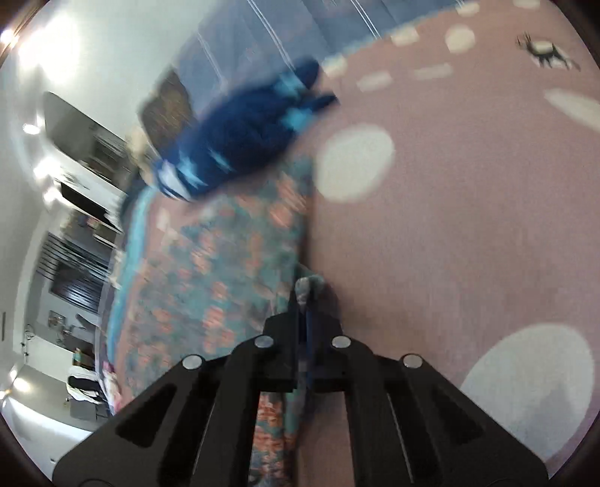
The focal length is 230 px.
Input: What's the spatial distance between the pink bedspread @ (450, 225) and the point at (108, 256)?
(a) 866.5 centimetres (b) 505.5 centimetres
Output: b
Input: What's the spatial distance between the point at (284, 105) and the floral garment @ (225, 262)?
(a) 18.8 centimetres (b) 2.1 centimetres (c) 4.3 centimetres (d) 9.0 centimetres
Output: a
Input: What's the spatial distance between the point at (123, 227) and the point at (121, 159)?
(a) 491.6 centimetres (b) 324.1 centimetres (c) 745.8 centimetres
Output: b
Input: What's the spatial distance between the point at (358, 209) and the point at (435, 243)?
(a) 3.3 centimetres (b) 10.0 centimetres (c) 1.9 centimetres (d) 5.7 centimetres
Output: d
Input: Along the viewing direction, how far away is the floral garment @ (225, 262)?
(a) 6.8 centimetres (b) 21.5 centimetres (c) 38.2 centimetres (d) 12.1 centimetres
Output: b
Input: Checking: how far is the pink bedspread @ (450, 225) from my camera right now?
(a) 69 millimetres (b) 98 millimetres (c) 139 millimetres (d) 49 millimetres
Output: b
